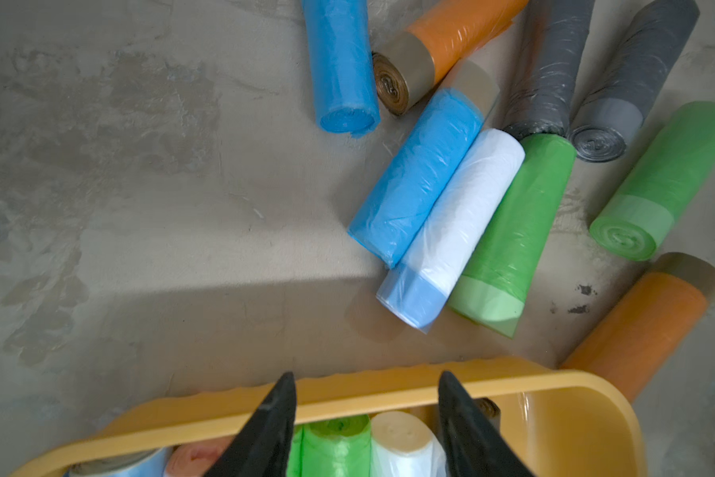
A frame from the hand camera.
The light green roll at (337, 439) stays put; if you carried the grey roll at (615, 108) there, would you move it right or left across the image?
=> left
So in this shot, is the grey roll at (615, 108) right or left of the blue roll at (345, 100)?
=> right
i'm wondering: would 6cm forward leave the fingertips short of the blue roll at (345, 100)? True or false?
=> true
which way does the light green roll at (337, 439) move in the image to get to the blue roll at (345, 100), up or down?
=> up
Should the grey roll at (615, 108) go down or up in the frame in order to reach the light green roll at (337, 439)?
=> down
